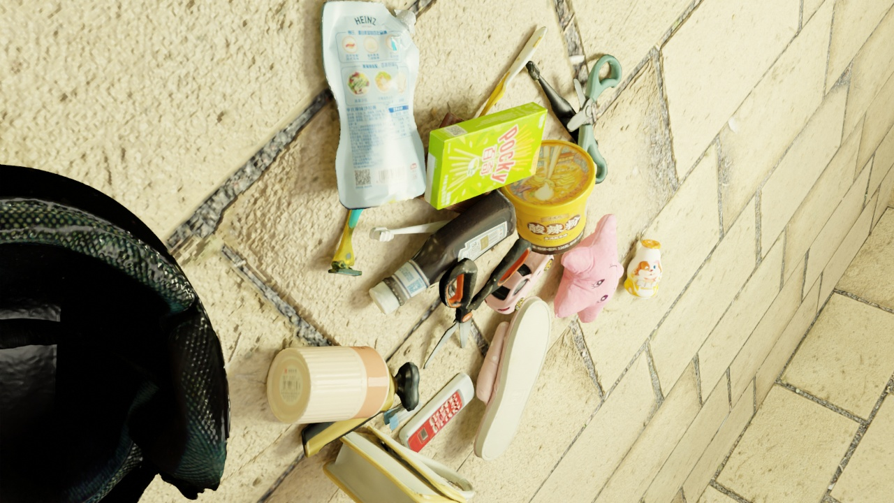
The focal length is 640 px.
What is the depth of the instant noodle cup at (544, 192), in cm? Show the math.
Edge pixels: (548, 140), (548, 254)
True span across the line of sight ≈ 14.9 cm
Apparent span = 254 − 140 = 114 px
Depth = focal length × true span / apparent span = 640 × 14.9 / 114 = 83.6 cm
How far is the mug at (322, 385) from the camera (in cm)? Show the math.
Edge pixels: (266, 388), (392, 384)
True span across the line of sight ≈ 13.8 cm
Apparent span = √((392 − 266)² + (388 − 384)²) = 126 px
Depth = focal length × true span / apparent span = 640 × 13.8 / 126 = 70.1 cm
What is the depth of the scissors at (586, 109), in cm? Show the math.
Edge pixels: (614, 56), (595, 182)
True span across the line of sight ≈ 17.8 cm
Apparent span = √((614 − 595)² + (182 − 56)²) = 127 px
Depth = focal length × true span / apparent span = 640 × 17.8 / 127 = 89.7 cm
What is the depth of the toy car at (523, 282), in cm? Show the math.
Edge pixels: (551, 255), (496, 312)
True span across the line of sight ≈ 11.2 cm
Apparent span = √((551 − 496)² + (312 − 255)²) = 79 px
Depth = focal length × true span / apparent span = 640 × 11.2 / 79 = 90.7 cm
